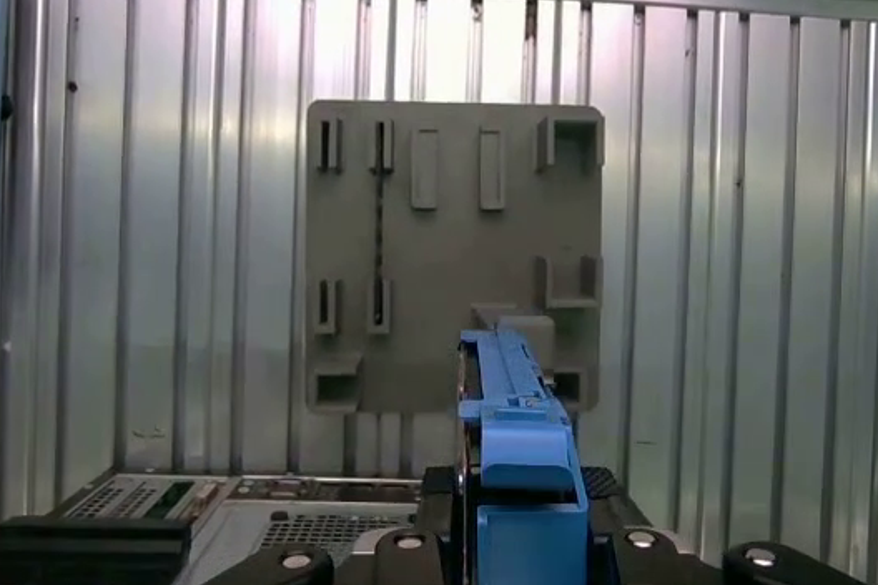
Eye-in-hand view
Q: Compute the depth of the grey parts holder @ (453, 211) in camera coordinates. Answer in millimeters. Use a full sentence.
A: From the lens, the grey parts holder @ (453, 211) is about 463 millimeters away.
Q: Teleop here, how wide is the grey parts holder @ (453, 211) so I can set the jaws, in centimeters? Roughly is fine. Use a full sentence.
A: In reality, the grey parts holder @ (453, 211) is 20 centimeters wide.
